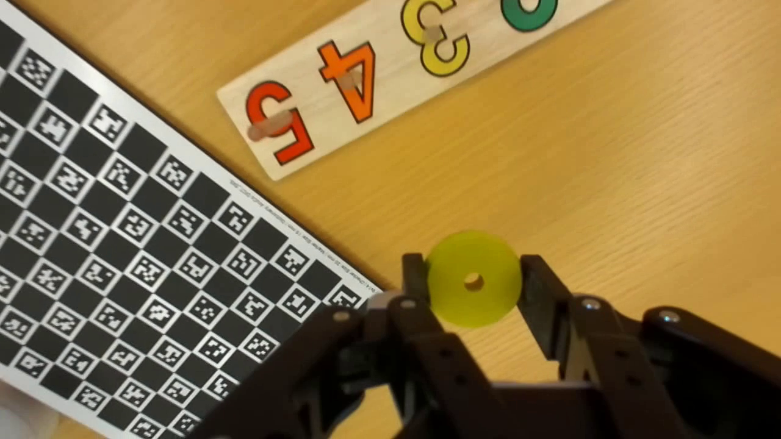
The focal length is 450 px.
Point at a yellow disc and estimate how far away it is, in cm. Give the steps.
Pixel: (473, 263)
Edges: (472, 231), (477, 326)
Apparent size = sqrt((477 - 472)^2 + (326 - 231)^2) = 95 px
Physical size ≈ 3.5 cm
Distance from the camera = focal length * physical size / apparent size = 450 * 3.5 / 95 = 16.6 cm
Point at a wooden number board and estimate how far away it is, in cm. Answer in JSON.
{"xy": [403, 47], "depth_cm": 21.8}
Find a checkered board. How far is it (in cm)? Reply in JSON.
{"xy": [166, 276], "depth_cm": 26.4}
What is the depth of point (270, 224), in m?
0.257
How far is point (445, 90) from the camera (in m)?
0.234
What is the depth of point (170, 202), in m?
0.250
